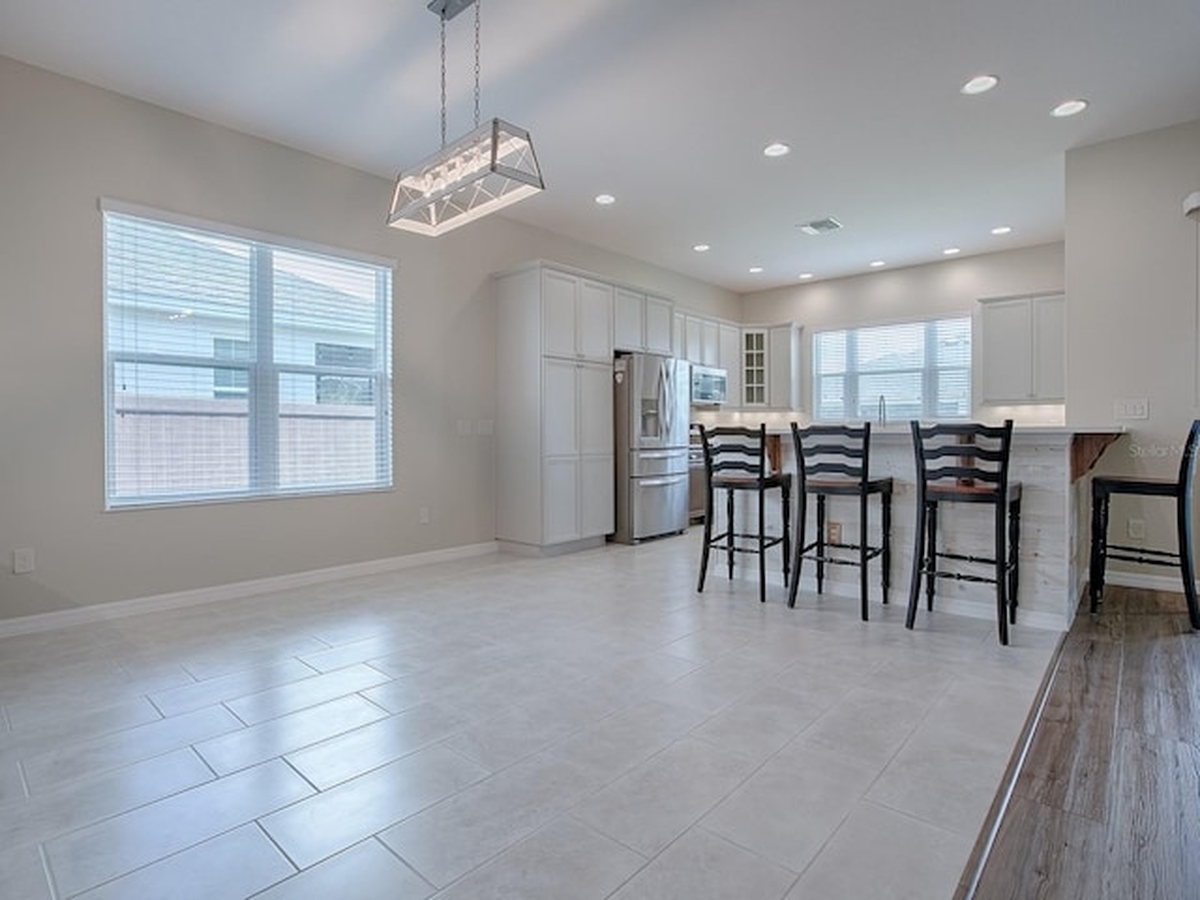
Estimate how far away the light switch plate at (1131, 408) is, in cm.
409.0
